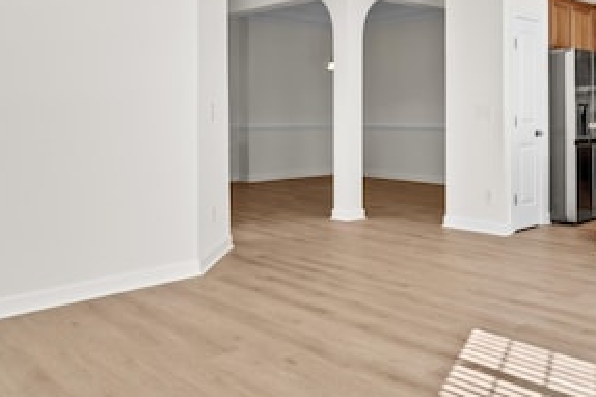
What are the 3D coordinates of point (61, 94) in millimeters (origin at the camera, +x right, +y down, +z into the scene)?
(-1370, -644, 3861)

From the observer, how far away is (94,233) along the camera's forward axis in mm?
4082

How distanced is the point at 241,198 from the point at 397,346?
5.53 meters

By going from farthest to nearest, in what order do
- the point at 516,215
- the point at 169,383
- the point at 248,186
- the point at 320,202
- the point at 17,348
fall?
1. the point at 248,186
2. the point at 320,202
3. the point at 516,215
4. the point at 17,348
5. the point at 169,383

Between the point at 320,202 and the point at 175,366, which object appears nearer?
the point at 175,366

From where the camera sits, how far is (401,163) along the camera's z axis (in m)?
10.2

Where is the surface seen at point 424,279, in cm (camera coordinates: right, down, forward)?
(88, 54, 414)

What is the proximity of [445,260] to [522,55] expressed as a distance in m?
2.26

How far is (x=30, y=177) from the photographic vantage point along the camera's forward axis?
3.82m

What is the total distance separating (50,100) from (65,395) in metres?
1.81

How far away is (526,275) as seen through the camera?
410 centimetres

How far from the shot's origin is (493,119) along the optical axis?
5.48 meters

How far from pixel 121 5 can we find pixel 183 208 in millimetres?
1403

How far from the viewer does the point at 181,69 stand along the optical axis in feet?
14.0

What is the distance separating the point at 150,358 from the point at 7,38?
198cm

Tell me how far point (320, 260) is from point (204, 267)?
85cm

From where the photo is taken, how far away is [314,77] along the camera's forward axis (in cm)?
1077

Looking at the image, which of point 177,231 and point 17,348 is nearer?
point 17,348

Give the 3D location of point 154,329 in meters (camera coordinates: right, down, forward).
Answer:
(-0.71, 0.65, 3.47)

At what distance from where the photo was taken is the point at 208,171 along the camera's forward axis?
468 cm

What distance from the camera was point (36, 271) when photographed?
12.8ft

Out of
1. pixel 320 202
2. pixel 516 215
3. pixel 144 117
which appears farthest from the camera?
pixel 320 202
